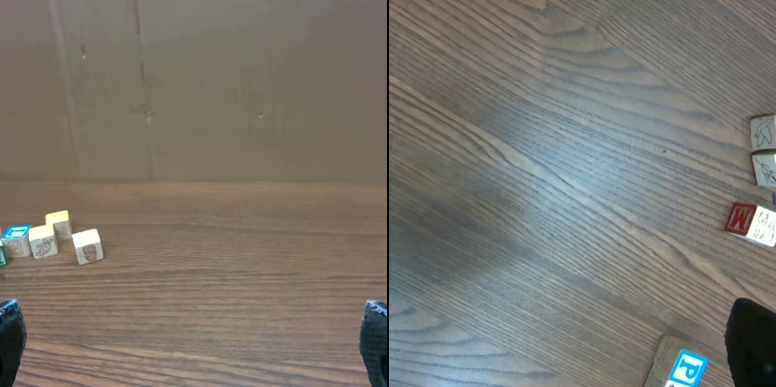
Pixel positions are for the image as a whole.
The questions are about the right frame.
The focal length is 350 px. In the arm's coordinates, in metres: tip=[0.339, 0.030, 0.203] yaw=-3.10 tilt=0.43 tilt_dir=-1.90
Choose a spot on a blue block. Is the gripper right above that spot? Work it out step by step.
Blue block: at (688, 369)
Going straight down, the gripper lands at: (498, 218)
Gap right in the picture ≈ 0.167 m
Gap up in the picture ≈ -0.134 m
Picture right, in the arm's axes = (cos(yaw), sin(yaw)) = (cos(-3.10), sin(-3.10)) = (-0.999, -0.042)
Picture up, in the arm's axes = (-sin(yaw), cos(yaw)) = (0.042, -0.999)
Move = gap right × picture right + gap up × picture up = 0.167 × (-0.999, -0.042) + (-0.134) × (0.042, -0.999) = (-0.172, 0.127) m
Goal = tip + move = (0.339, 0.030) + (-0.172, 0.127) = (0.167, 0.157) m
Length of the move = √((-0.172)² + 0.127²) = 0.214 m
Lined up (within 0.02 m)? 0.214 ≥ 0.02, so no
